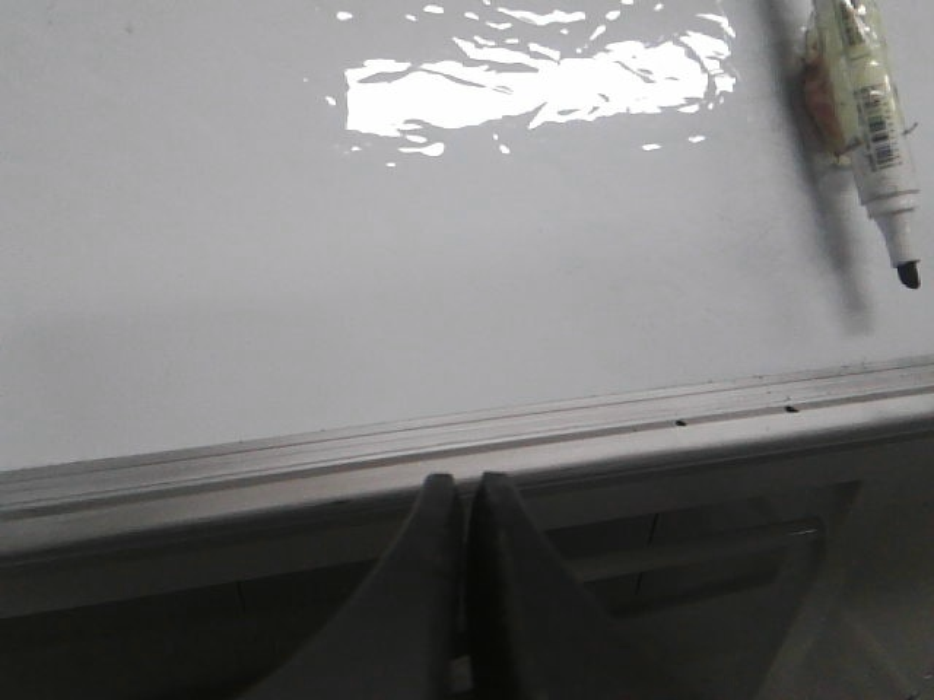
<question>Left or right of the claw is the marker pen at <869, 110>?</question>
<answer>Should be right.</answer>
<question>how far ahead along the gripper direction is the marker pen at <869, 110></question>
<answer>Something like 12.6 cm.</answer>
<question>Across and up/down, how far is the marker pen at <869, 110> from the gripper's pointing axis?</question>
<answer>The gripper should go 12.1 cm right and 5.5 cm up.</answer>
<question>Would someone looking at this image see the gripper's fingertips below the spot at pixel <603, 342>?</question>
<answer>Yes.</answer>
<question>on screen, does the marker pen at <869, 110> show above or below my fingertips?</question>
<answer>In the picture, the marker pen at <869, 110> is above the fingertips.</answer>
